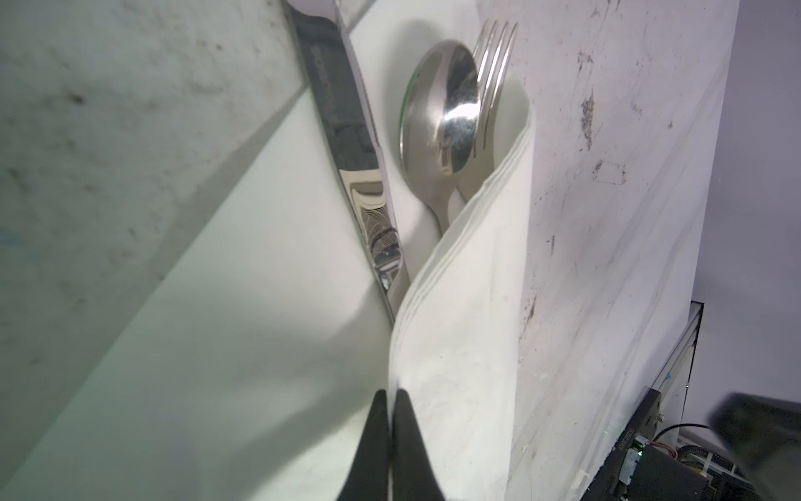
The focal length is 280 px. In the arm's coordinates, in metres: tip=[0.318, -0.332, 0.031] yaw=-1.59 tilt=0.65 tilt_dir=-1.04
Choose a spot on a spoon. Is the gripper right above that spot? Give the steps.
Spoon: pixel (442, 117)
Going straight down, the gripper lands at: (371, 388)
Error right in the image ~ 0.016 m
Error up in the image ~ 0.088 m
Image right, in the arm's axes = (cos(yaw), sin(yaw)) = (cos(-1.59), sin(-1.59)) = (-0.019, -1.000)
Image up, in the arm's axes = (-sin(yaw), cos(yaw)) = (1.000, -0.019)
Move = error right * image right + error up * image up = 0.016 * (-0.019, -1.000) + 0.088 * (1.000, -0.019) = (0.088, -0.018) m
New position = tip + move = (0.318, -0.332) + (0.088, -0.018) = (0.406, -0.350) m
Distance to move = sqrt(0.088**2 + (-0.018)**2) = 0.090 m
Lined up (within 0.02 m)? 0.090 >= 0.02, so no
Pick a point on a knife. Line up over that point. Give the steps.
Knife: pixel (346, 130)
Going straight down, the gripper lands at: (371, 388)
Error right in the image ~ -0.012 m
Error up in the image ~ 0.083 m
Image right, in the arm's axes = (cos(yaw), sin(yaw)) = (cos(-1.59), sin(-1.59)) = (-0.019, -1.000)
Image up, in the arm's axes = (-sin(yaw), cos(yaw)) = (1.000, -0.019)
Move = error right * image right + error up * image up = -0.012 * (-0.019, -1.000) + 0.083 * (1.000, -0.019) = (0.083, 0.010) m
New position = tip + move = (0.318, -0.332) + (0.083, 0.010) = (0.401, -0.322) m
Distance to move = sqrt(0.083**2 + 0.010**2) = 0.084 m
Lined up before the move (within 0.02 m)? 0.084 >= 0.02, so no
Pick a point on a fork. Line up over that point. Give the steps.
Fork: pixel (493, 56)
Going straight down, the gripper lands at: (371, 388)
Error right in the image ~ 0.045 m
Error up in the image ~ 0.113 m
Image right, in the arm's axes = (cos(yaw), sin(yaw)) = (cos(-1.59), sin(-1.59)) = (-0.019, -1.000)
Image up, in the arm's axes = (-sin(yaw), cos(yaw)) = (1.000, -0.019)
Move = error right * image right + error up * image up = 0.045 * (-0.019, -1.000) + 0.113 * (1.000, -0.019) = (0.112, -0.047) m
New position = tip + move = (0.318, -0.332) + (0.112, -0.047) = (0.430, -0.379) m
Distance to move = sqrt(0.112**2 + (-0.047)**2) = 0.121 m
Lined up before the move (within 0.02 m)? 0.121 >= 0.02, so no
